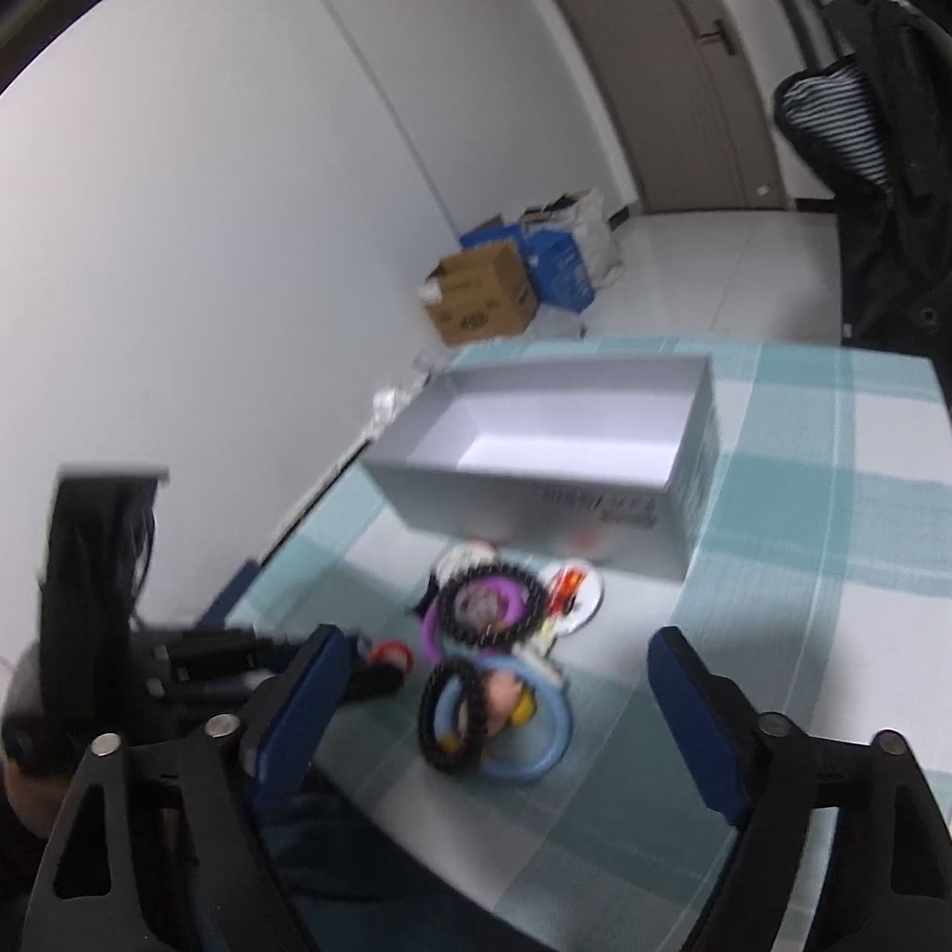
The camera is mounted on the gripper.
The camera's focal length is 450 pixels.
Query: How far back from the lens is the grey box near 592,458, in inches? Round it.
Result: Approximately 11 inches
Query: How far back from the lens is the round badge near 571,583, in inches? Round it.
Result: Approximately 8 inches
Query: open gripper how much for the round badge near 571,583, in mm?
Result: Approximately 26 millimetres
